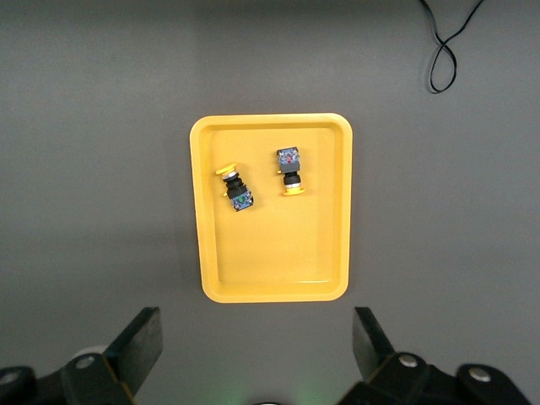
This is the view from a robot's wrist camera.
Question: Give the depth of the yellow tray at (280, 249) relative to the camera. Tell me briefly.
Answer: The yellow tray at (280, 249) sits 24 in from the camera.

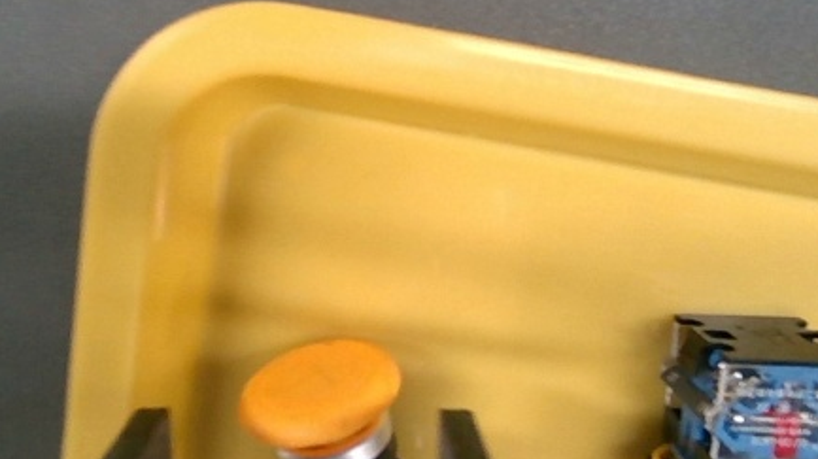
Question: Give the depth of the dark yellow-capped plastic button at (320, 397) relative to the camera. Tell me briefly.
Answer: The dark yellow-capped plastic button at (320, 397) sits 7 in from the camera.

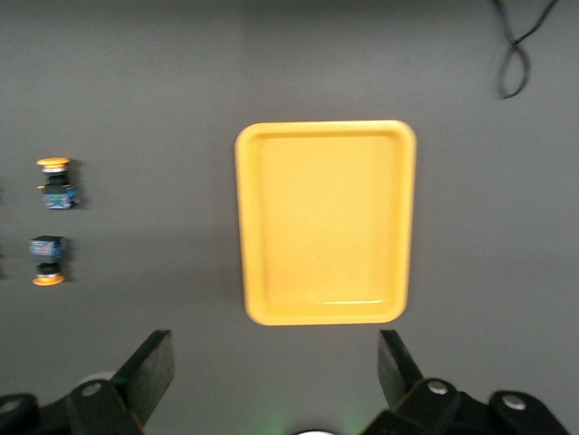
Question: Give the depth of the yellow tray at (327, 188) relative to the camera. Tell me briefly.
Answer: The yellow tray at (327, 188) sits 22 in from the camera.

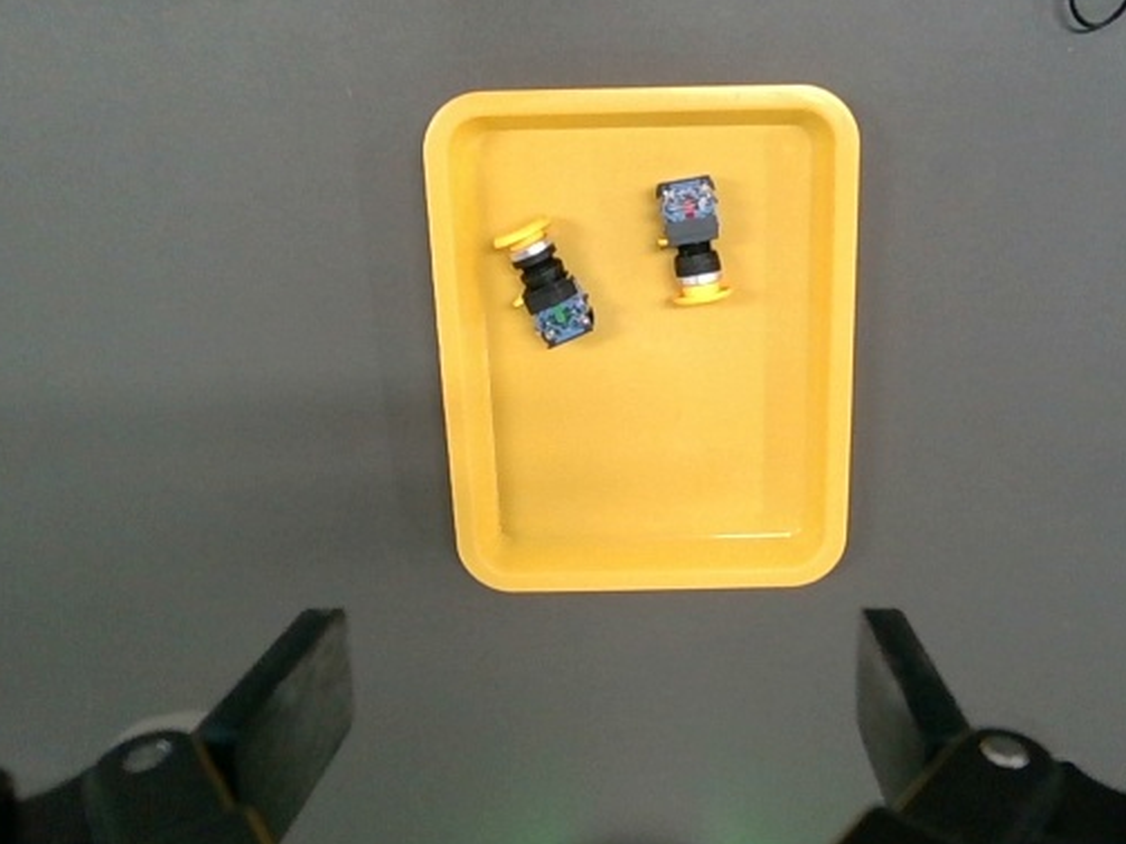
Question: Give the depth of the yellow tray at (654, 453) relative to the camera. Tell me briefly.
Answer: The yellow tray at (654, 453) sits 24 in from the camera.

